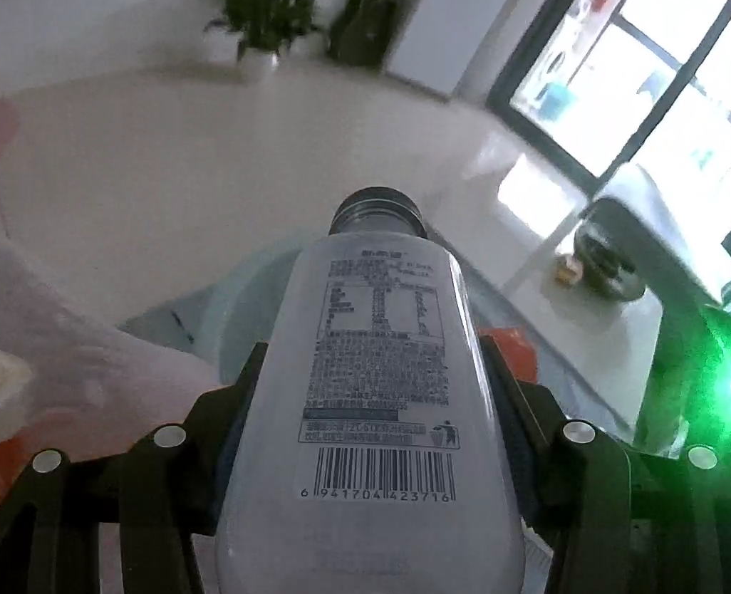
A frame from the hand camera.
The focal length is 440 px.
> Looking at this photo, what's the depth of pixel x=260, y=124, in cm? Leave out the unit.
151.5
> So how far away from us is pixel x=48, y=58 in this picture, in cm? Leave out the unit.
107.7
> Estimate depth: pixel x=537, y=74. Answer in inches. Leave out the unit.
103.4
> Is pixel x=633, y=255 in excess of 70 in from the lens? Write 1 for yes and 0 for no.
0
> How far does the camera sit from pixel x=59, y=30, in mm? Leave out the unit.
1029
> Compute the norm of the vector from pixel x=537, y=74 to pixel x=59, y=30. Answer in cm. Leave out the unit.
287.7
